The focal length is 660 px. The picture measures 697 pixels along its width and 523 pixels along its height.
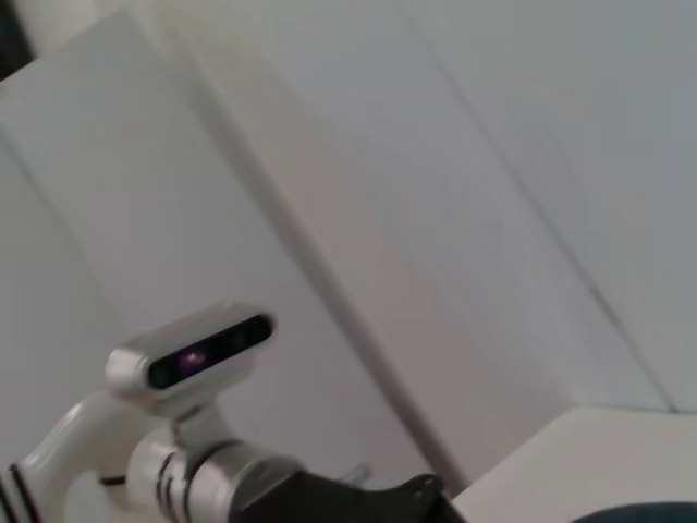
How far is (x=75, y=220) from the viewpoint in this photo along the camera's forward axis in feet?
4.23

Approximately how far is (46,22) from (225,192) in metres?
1.12

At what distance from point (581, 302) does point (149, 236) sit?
89.1cm

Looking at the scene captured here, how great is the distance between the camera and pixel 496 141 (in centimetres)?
65.4

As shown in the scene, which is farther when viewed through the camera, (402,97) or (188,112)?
(188,112)

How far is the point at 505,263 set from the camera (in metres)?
0.77

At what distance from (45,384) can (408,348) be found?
69.3 centimetres

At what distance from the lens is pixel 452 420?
4.072 ft

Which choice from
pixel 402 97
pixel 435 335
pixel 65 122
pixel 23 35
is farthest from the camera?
pixel 23 35

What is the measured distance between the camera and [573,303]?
705 millimetres

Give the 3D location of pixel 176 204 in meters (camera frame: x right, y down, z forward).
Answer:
(-0.354, -0.118, 1.308)

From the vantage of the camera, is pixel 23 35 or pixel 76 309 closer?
pixel 76 309

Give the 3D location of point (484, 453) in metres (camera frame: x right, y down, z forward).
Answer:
(0.229, 0.340, 1.186)

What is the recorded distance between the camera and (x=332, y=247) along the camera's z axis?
4.113 ft

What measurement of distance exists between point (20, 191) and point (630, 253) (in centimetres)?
112.7

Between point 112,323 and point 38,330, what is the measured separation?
132 millimetres

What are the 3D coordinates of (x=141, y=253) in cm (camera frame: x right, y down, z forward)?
(-42.3, -2.1, 130.3)

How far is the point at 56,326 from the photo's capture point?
1276 millimetres

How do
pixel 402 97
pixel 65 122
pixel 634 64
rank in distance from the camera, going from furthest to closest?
pixel 65 122 → pixel 402 97 → pixel 634 64

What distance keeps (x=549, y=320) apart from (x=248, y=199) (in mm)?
738

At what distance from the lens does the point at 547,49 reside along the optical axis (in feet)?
1.75

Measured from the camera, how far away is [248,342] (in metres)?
0.45

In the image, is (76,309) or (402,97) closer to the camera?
(402,97)
